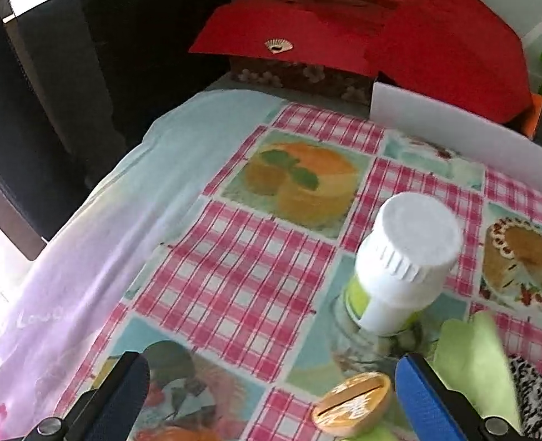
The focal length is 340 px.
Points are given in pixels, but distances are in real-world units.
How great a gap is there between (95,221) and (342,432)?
286mm

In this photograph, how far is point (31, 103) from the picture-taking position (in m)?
0.434

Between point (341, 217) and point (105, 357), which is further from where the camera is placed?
point (341, 217)

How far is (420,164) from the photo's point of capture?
33.5cm

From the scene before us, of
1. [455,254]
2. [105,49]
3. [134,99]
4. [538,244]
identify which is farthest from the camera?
[134,99]

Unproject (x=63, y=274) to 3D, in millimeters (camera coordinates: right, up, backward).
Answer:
(-192, -45, -270)

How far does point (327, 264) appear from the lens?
0.887 ft

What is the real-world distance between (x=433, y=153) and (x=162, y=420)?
1.196 ft

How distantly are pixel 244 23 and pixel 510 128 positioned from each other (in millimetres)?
425

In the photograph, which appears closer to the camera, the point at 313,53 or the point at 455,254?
the point at 455,254

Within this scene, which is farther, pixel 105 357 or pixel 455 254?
pixel 105 357

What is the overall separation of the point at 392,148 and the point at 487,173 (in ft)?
0.376

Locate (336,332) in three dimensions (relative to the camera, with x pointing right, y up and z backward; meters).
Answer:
(0.048, -0.081, -0.236)

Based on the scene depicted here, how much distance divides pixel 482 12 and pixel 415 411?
0.605 meters

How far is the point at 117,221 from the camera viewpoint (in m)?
0.304

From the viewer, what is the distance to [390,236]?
16.5 centimetres

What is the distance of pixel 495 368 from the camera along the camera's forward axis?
6.64 inches

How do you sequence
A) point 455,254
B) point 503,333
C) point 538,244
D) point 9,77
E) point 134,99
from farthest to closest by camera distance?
point 134,99 > point 9,77 > point 538,244 > point 503,333 > point 455,254

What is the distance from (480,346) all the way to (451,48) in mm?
325

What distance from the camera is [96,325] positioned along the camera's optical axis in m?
0.237

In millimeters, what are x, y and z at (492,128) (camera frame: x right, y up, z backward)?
(269, 122, -346)

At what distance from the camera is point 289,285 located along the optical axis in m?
0.260

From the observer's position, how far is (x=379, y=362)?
220 millimetres
